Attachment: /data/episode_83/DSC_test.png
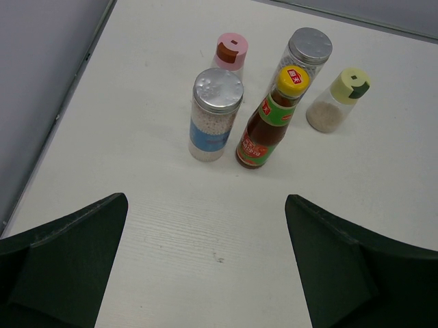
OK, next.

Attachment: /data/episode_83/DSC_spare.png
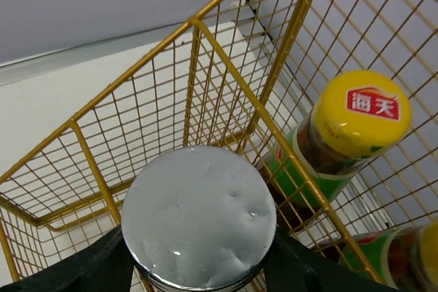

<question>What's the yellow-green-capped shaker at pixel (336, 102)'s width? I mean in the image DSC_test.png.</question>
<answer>about 0.051 metres</answer>
